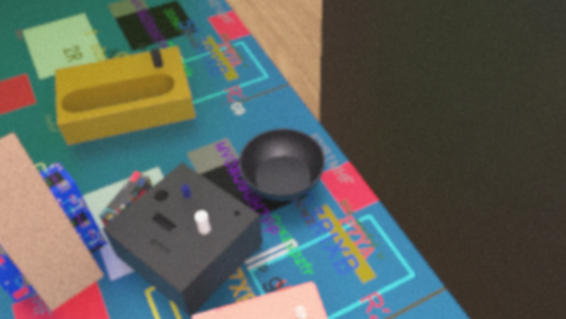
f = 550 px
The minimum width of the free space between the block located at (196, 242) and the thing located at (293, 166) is 3.2 cm.
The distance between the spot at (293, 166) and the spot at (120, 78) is 25.3 cm.
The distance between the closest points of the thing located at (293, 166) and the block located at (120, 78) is 10.4 cm.
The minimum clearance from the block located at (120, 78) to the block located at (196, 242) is 11.6 cm.
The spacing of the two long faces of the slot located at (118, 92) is 4.2 cm.
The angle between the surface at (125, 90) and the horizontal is 89 degrees.
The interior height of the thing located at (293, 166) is 3.0 cm.
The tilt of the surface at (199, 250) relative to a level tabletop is 0 degrees.
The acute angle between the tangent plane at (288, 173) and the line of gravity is 90 degrees.
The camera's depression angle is 50 degrees.
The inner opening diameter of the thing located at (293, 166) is 9.4 cm.
